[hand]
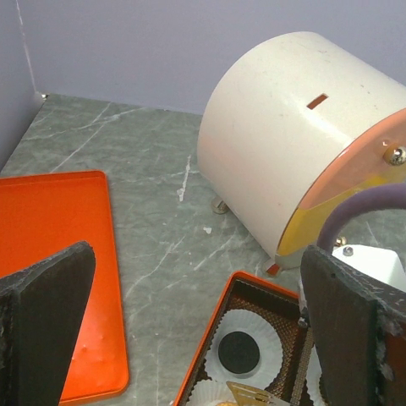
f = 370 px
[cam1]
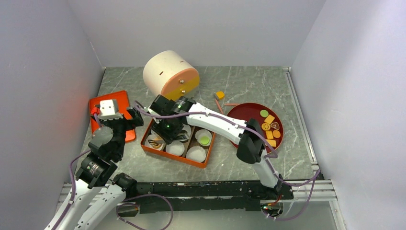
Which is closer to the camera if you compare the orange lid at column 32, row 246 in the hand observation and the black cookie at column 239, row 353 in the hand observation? black cookie
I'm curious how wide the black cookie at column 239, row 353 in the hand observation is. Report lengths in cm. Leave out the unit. 4.6
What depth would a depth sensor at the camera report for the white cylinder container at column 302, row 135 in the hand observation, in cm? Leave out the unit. 34.3
